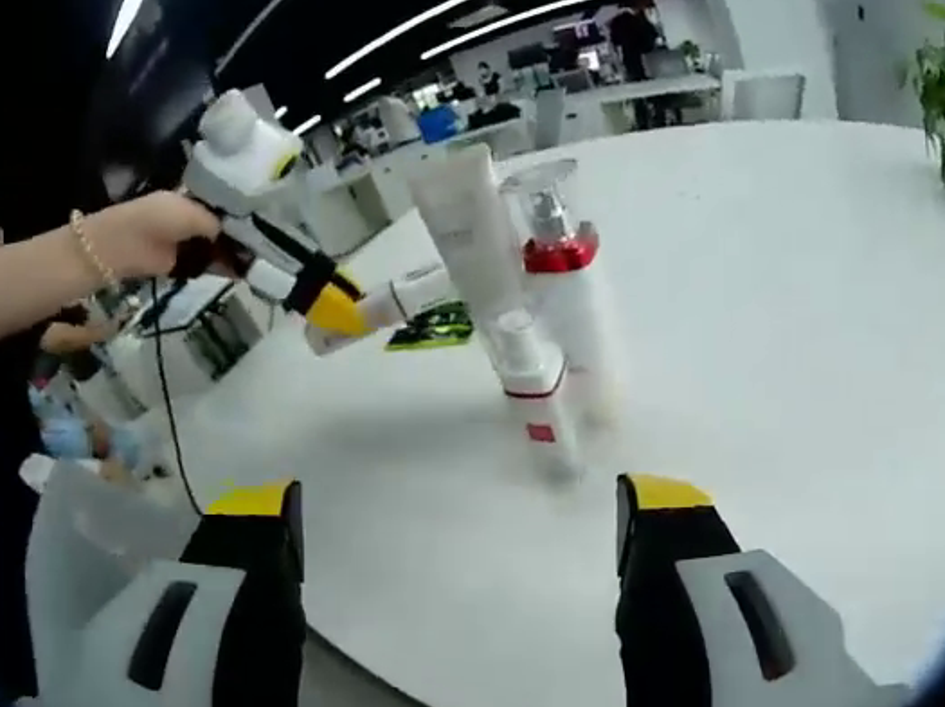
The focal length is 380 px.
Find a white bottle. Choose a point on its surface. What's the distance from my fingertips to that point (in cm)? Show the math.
Where the fingertips would meet: pixel (490, 471), depth ≈ 12.8 cm
White bottle: pixel (530, 362), depth ≈ 17.2 cm
Forward = object depth − fingertip depth = 17.2 − 12.8 = 4.4 cm
Right of the fingertips ≈ 2.1 cm
Down from the fingertips ≈ -3.4 cm
Distance = √(forward² + right² + down²) = √(4.4² + 2.1² + (-3.4)²) = 5.9 cm
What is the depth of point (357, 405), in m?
0.374
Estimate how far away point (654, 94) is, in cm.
189.4
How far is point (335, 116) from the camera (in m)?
4.565
